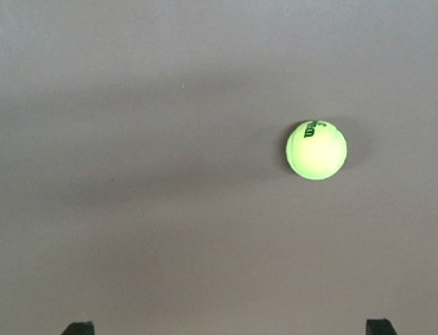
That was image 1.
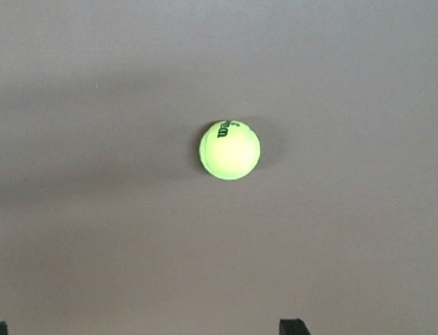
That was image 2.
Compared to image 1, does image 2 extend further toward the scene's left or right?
right

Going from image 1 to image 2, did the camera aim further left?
no

